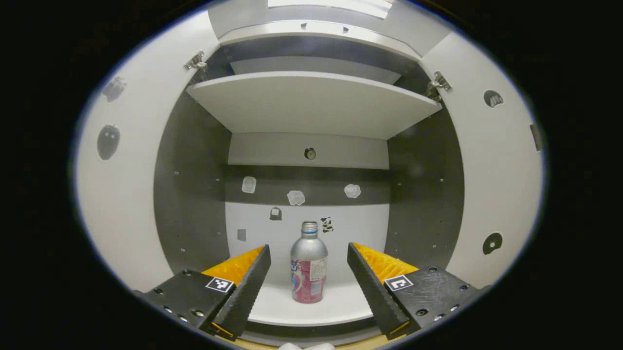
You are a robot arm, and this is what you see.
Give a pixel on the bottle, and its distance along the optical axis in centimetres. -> column 309, row 267, 19.7 cm
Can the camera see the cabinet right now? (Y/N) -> Y
